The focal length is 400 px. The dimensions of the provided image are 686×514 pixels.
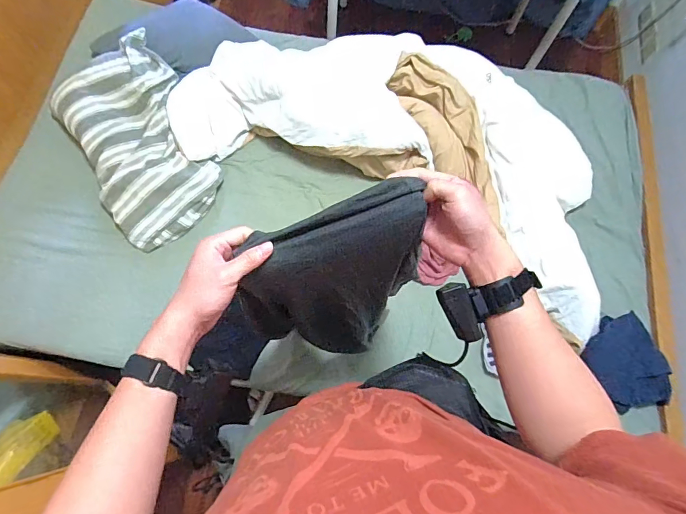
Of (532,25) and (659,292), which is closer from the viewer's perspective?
(659,292)

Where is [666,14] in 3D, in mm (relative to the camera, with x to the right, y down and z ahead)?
(1511, -1133, 1865)

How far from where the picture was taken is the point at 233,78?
4.064 feet

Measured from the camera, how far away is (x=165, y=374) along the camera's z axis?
0.410 m

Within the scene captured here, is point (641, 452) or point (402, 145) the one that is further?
point (402, 145)

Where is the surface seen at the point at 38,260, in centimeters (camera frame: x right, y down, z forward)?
(-88.7, 1.1, 116.3)

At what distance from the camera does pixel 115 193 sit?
3.863 ft

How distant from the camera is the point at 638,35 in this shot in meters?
2.057

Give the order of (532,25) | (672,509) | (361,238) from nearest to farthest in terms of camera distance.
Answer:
1. (672,509)
2. (361,238)
3. (532,25)

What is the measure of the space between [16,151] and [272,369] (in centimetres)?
108.7

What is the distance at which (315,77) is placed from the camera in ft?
4.135

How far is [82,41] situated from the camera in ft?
4.679

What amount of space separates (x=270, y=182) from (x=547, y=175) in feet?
2.929

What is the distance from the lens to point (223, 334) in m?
1.032

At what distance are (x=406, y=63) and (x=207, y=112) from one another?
643 millimetres

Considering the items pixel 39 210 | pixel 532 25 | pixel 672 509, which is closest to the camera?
pixel 672 509

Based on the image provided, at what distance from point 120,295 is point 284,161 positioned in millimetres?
660

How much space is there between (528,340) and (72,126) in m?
1.400

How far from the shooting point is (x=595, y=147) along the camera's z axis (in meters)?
1.421

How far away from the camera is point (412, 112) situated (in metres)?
1.226

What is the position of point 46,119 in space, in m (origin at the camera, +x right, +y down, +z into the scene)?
(-0.988, -0.460, 1.331)

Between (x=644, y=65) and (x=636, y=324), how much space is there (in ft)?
5.303

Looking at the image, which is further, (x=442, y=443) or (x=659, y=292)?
(x=659, y=292)
